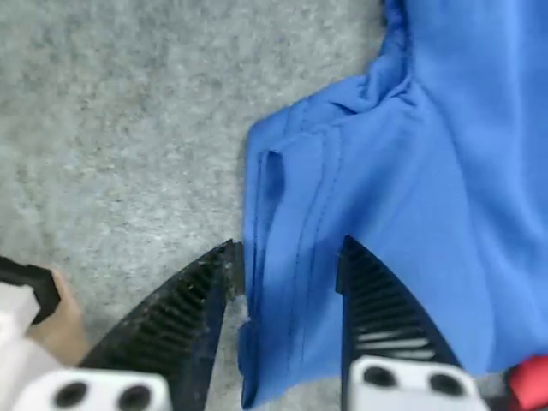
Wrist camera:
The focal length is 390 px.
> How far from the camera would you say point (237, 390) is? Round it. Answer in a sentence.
It's roughly 16 cm from the lens.
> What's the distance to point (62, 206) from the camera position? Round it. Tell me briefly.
Depth: 12 cm.
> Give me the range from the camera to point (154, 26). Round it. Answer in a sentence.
I'd estimate 11 cm.
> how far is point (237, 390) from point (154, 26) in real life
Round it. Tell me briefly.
~14 cm
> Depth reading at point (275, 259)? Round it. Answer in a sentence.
It's 12 cm away.
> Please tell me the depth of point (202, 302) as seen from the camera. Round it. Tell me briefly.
10 cm, roughly.
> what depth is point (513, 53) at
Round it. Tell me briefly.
Estimated at 11 cm.
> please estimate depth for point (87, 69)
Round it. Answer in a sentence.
It's about 11 cm away.
